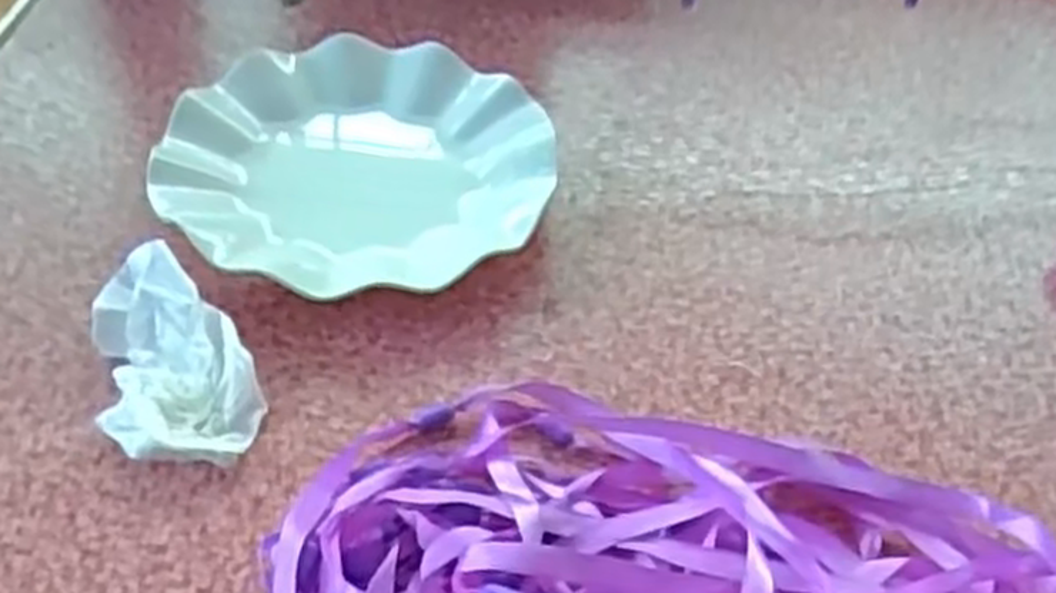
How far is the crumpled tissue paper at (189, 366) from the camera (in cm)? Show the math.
Opposite edges: (159, 238), (159, 460)
Actual size ≈ 8.9 cm
Size in pixels = 460 - 238 = 222 px
Focal length ≈ 1110 px
Distance from the camera = focal length * actual size / size in pixels = 1110 * 8.9 / 222 = 44.5 cm
